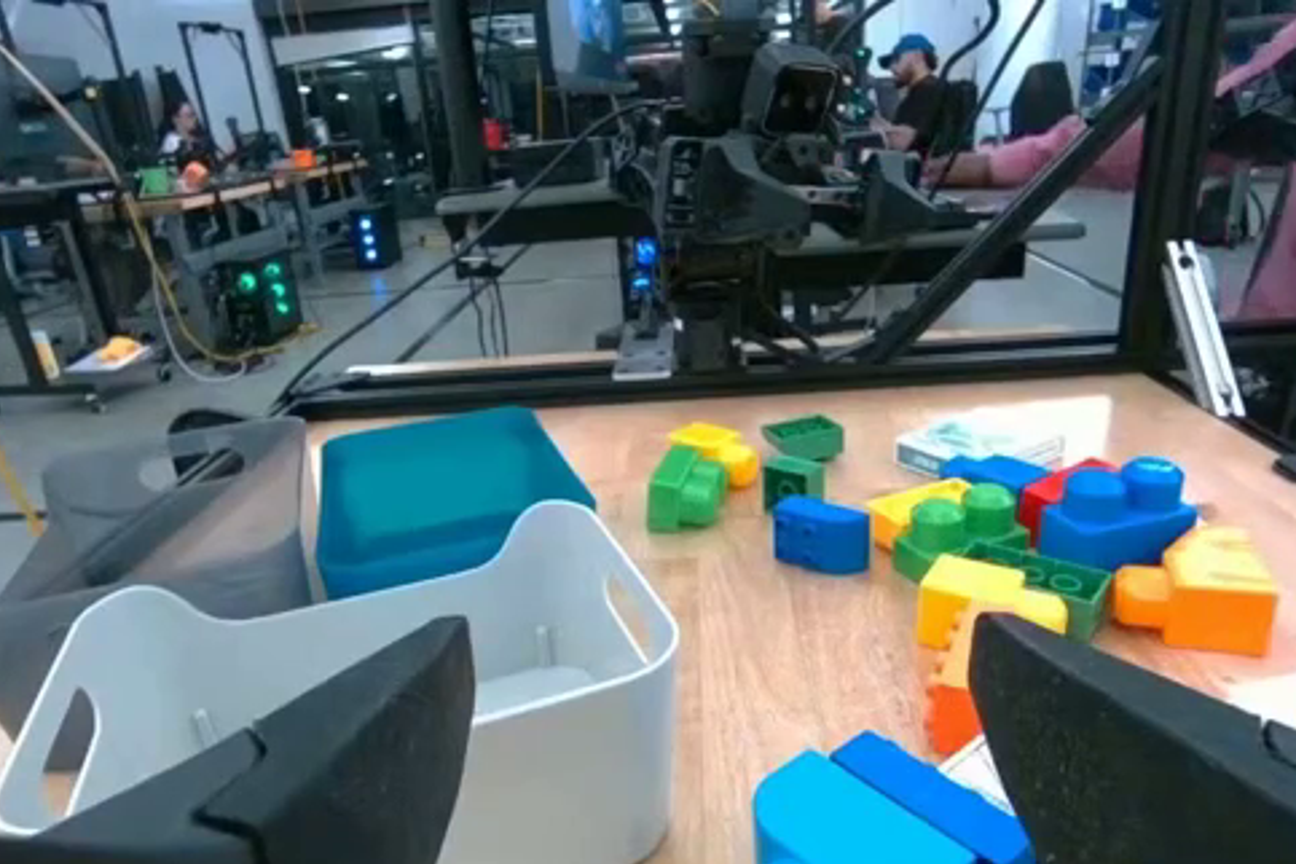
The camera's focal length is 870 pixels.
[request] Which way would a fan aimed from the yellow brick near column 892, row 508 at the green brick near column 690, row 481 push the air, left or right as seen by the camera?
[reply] left
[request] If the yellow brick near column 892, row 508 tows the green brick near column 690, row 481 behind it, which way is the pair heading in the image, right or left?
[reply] right
